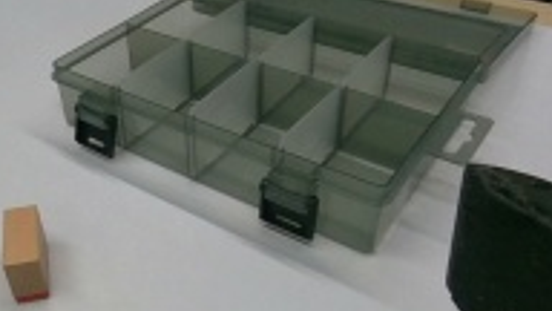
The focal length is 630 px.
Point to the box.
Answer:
(300, 107)

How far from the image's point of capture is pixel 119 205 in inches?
11.98

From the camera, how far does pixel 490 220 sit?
0.092 m

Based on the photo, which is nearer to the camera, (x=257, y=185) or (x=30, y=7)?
(x=257, y=185)

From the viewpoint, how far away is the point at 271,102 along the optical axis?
1.152 feet

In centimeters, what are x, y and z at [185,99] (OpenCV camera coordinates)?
(-5.6, -3.4, 37.7)

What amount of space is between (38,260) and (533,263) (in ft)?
0.663

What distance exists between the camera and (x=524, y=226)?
8.6 cm

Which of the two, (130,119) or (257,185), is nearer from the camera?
(257,185)

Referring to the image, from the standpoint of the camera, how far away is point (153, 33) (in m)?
0.368

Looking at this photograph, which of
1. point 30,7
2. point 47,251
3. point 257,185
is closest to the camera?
point 47,251

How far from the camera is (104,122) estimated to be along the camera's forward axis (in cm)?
31.9

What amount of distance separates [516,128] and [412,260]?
128 millimetres

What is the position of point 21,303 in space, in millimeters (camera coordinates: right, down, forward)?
(-108, 63, 251)

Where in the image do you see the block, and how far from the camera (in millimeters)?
[24,251], 241 millimeters

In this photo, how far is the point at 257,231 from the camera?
29.6cm

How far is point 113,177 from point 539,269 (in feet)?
0.871

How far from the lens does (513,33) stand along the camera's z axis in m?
0.428

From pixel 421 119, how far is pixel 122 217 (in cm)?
14.9
